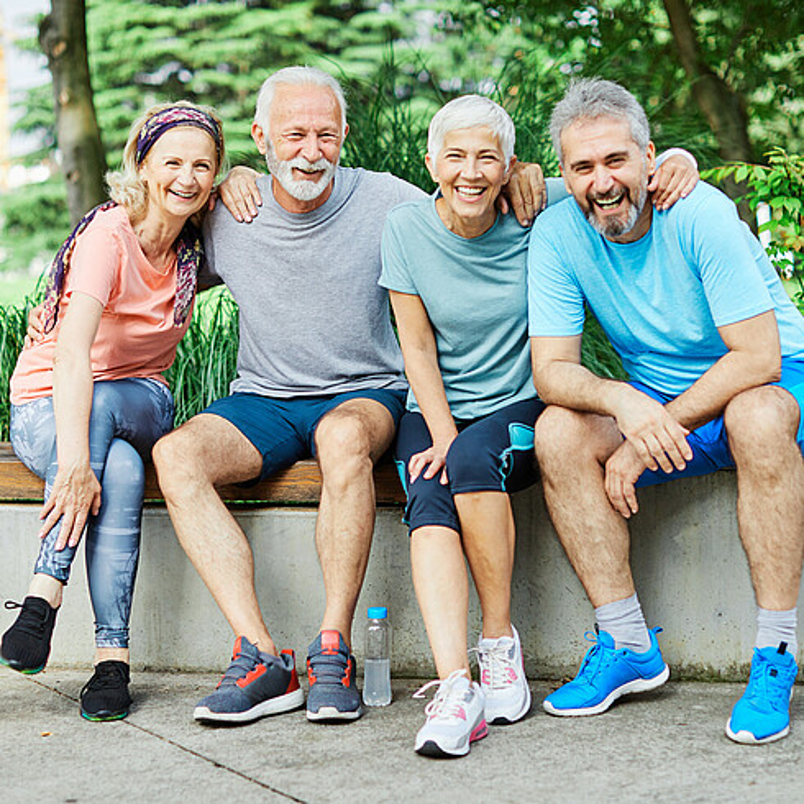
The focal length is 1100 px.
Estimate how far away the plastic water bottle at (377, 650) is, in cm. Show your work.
Endpoints: (377, 606), (377, 706)
Physical span ≈ 27.1 cm
Span in the image = 706 - 606 = 100 px
Distance = focal length * physical span / span in the image = 1100 * 27.1 / 100 = 298.1 cm
